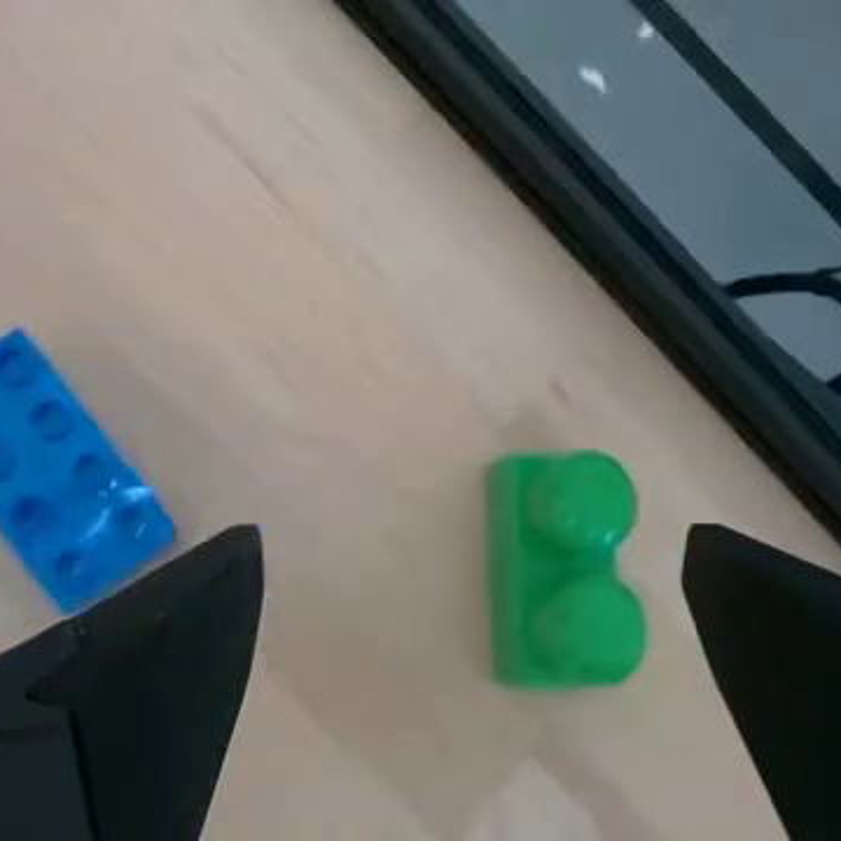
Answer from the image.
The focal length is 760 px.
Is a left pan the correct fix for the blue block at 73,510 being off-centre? yes
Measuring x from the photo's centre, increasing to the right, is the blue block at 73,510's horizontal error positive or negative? negative
